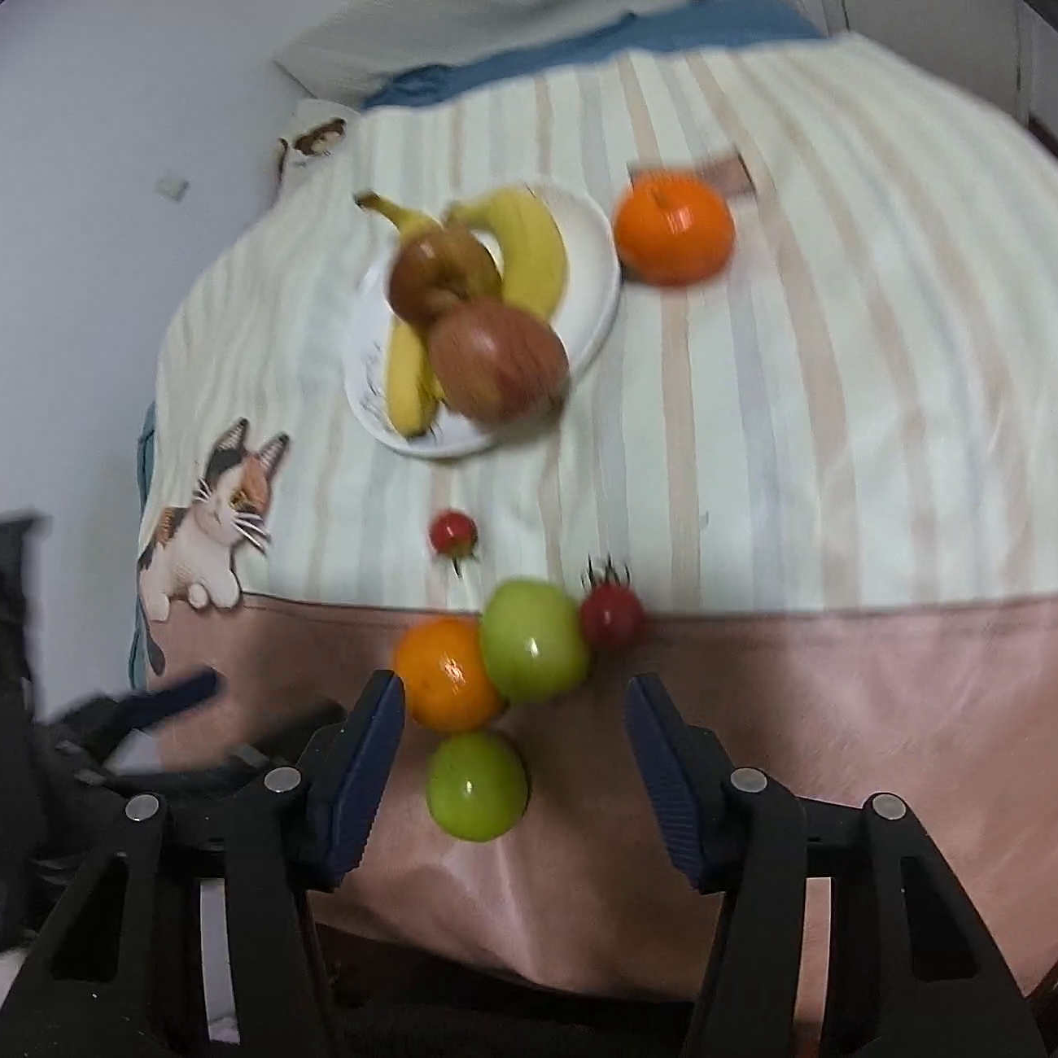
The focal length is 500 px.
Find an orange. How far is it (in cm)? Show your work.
Location: (451, 696)
Edge pixels: (427, 621), (463, 731)
Size in pixels = √((463 − 427)² + (731 − 621)²) = 116 px
Real size ≈ 6.3 cm
Distance from the camera = focal length × real size / size in pixels = 500 × 6.3 / 116 = 27.2 cm
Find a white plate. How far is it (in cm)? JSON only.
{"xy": [582, 321], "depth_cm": 25.3}
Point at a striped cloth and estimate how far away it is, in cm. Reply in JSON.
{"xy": [916, 395], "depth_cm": 15.4}
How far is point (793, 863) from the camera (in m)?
0.05
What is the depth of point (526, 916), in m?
0.24
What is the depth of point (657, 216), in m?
0.20
